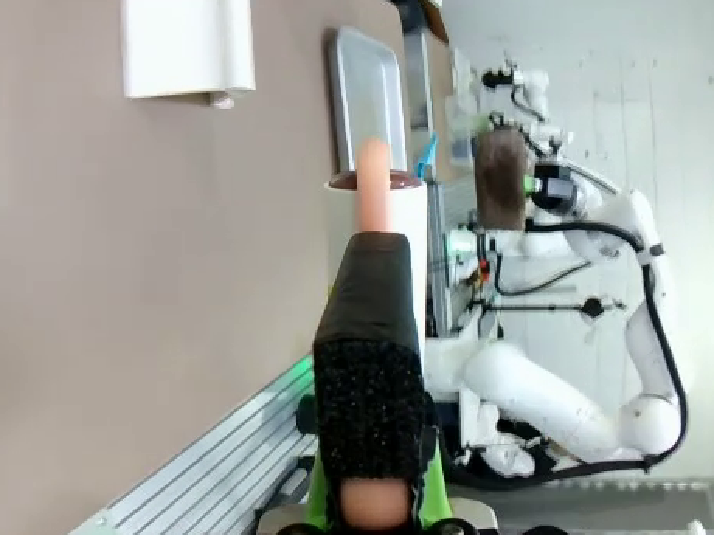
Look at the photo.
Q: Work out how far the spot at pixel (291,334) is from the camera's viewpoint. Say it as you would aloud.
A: twenty-nine inches
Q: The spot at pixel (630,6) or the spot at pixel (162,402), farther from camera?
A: the spot at pixel (630,6)
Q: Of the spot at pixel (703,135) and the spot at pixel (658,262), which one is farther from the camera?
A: the spot at pixel (703,135)
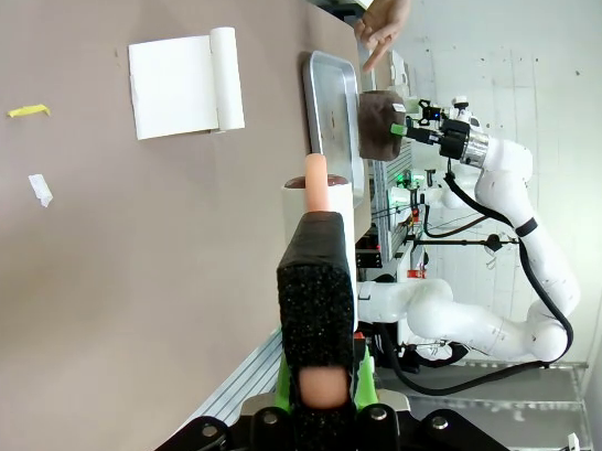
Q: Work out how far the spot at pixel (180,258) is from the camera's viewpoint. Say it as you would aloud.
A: eighteen inches
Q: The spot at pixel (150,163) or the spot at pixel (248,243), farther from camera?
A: the spot at pixel (248,243)
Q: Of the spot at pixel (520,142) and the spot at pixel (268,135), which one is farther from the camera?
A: the spot at pixel (520,142)
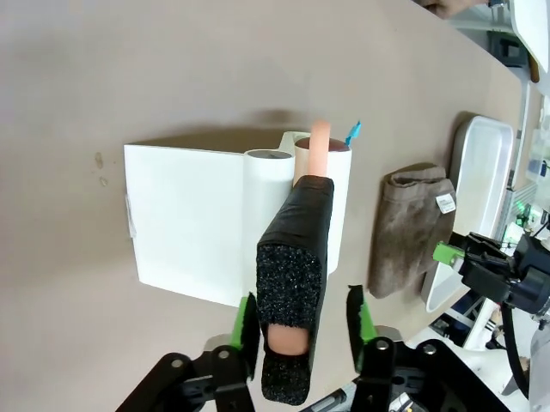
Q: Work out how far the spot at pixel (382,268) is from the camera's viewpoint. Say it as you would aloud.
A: fifteen inches
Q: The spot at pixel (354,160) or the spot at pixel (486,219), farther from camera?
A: the spot at pixel (486,219)
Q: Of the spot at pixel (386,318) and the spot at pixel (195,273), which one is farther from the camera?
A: the spot at pixel (386,318)
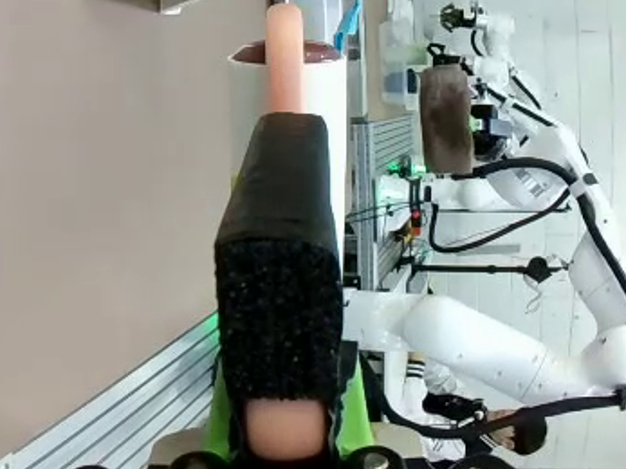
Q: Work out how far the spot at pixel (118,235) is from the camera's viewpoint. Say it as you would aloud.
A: twenty-two inches
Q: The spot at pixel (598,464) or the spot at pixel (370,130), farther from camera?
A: the spot at pixel (598,464)
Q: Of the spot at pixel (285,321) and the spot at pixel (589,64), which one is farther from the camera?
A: the spot at pixel (589,64)
